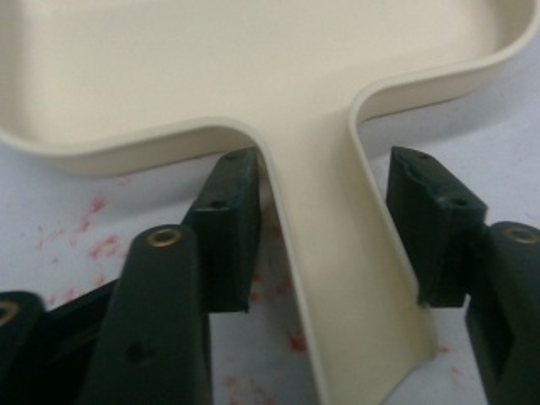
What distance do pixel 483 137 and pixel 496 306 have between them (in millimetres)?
69

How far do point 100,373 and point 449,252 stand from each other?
0.065 metres

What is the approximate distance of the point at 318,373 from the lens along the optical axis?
0.091m

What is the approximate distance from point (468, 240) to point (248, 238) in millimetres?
48

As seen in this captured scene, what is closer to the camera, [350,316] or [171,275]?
[171,275]

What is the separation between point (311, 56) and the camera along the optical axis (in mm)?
131

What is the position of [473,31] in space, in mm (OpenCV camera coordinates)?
(75, -63, 128)

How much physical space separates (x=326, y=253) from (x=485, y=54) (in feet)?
0.310

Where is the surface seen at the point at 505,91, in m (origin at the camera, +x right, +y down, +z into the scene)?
(0.081, -0.038, 0.118)

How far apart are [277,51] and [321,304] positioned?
90 millimetres

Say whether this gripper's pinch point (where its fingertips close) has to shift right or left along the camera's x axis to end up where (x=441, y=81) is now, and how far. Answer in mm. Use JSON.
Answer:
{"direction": "right", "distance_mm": 35}

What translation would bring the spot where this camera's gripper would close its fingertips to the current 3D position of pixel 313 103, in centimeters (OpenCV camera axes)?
(0.0, -2.9, 1.7)

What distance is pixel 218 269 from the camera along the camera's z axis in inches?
3.11

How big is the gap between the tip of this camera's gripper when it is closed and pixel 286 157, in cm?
1.6

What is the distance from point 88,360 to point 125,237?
5.0 centimetres

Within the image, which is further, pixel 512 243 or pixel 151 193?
pixel 151 193

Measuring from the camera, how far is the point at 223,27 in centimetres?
14.0

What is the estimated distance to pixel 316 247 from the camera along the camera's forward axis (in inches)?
3.83

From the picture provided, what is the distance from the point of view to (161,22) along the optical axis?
144 millimetres

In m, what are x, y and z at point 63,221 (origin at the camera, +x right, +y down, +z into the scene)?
(-0.062, 0.006, 0.117)

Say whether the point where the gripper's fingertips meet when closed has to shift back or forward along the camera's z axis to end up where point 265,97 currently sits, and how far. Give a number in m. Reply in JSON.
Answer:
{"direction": "forward", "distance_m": 0.020}

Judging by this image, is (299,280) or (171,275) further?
(299,280)

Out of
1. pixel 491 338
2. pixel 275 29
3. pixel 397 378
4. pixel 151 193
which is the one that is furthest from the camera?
pixel 275 29

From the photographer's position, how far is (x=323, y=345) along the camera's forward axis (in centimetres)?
9.5

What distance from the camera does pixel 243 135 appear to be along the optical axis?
0.104 m

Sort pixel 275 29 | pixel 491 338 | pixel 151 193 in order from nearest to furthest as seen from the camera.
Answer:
pixel 491 338 → pixel 151 193 → pixel 275 29

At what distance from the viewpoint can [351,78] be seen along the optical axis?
0.413ft
